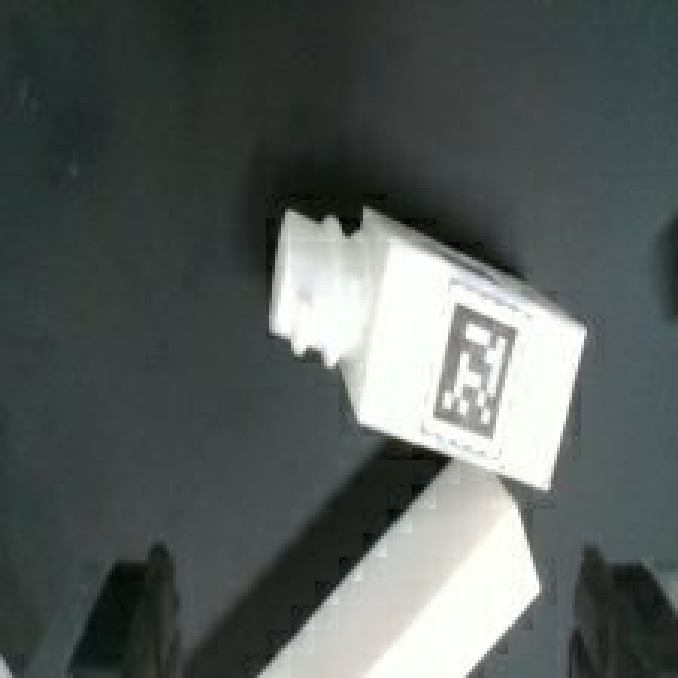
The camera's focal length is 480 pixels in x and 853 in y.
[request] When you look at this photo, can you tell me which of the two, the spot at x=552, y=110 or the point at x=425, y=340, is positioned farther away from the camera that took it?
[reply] The spot at x=552, y=110
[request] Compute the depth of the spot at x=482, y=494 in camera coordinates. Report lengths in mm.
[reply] 154 millimeters
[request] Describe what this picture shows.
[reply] A white block with a threaded end and a black-and-white square-patterned marker lies on a dark surface, touching or close to a long white bar, with dark gripper fingers at the bottom corners.
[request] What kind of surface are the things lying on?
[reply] They are lying on a plain, dark grey surface.
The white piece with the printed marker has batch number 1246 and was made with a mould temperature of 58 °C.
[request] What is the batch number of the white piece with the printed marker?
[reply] Its batch number is 1246.
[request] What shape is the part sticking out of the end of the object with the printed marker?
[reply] It is a short cylinder with screw threads around it.
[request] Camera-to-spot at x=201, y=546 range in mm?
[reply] 156 millimeters
